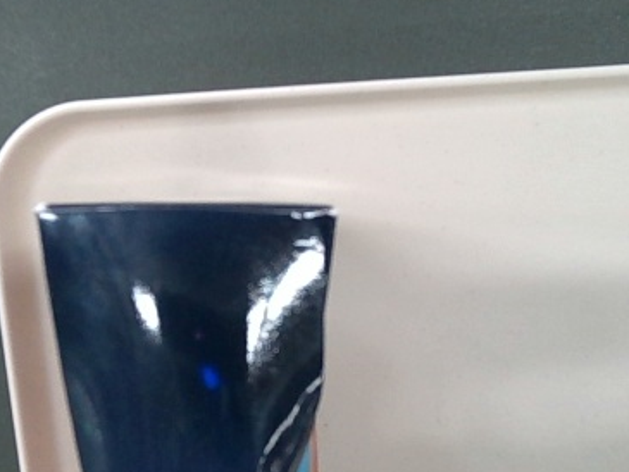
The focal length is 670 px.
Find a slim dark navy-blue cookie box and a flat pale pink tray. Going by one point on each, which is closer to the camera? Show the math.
Slim dark navy-blue cookie box: at (197, 447), depth ≈ 9.4 cm
Flat pale pink tray: at (571, 309), depth ≈ 22.1 cm
Compare the depths: 9.4 < 22.1
Answer: slim dark navy-blue cookie box
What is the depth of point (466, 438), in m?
0.227
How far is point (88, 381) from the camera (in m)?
0.095
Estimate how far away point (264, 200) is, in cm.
21.6
